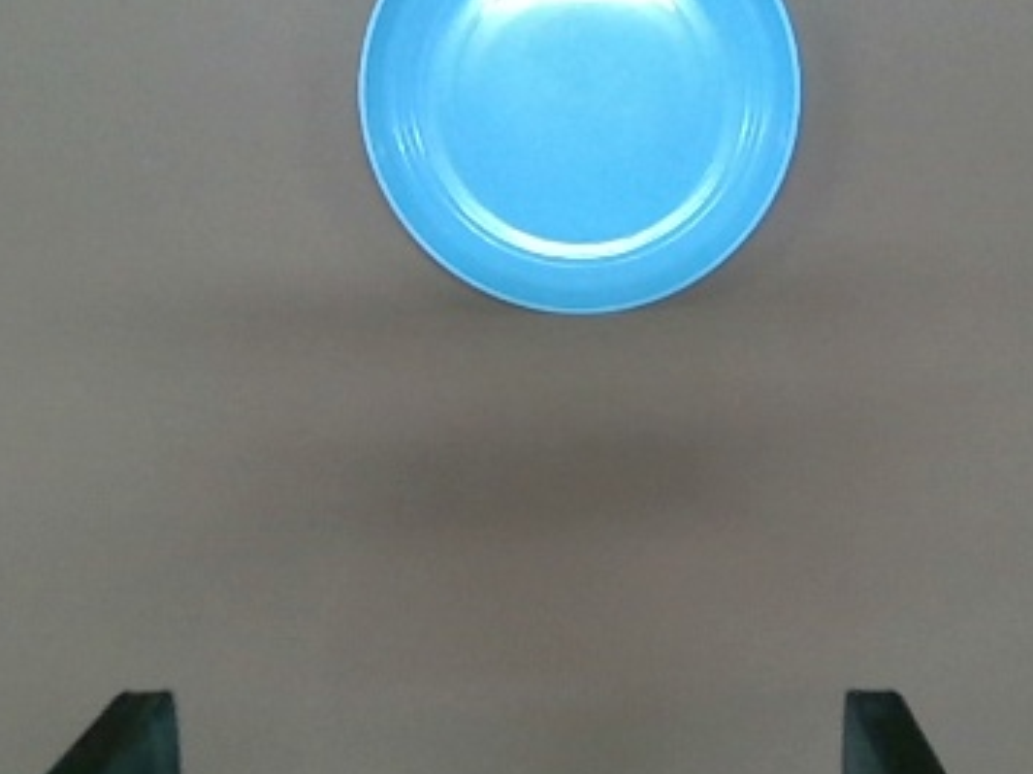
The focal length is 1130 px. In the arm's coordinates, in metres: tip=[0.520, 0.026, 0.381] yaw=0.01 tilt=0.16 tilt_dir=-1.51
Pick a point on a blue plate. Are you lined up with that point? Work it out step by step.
Blue plate: at (580, 94)
Where the gripper would land: (555, 224)
Gap right in the picture ≈ 0.013 m
Gap up in the picture ≈ 0.060 m
Picture right, in the arm's axes = (cos(yaw), sin(yaw)) = (cos(0.01), sin(0.01)) = (1.000, 0.010)
Picture up, in the arm's axes = (-sin(yaw), cos(yaw)) = (-0.010, 1.000)
Move = gap right · picture right + gap up · picture up = 0.013 · (1.000, 0.010) + 0.060 · (-0.010, 1.000) = (0.012, 0.060) m
New position = tip + move = (0.520, 0.026) + (0.012, 0.060) = (0.532, 0.086) m
Distance to move = √(0.012² + 0.060²) = 0.061 m
Lined up (within 0.02 m)? 0.061 ≥ 0.02, so no
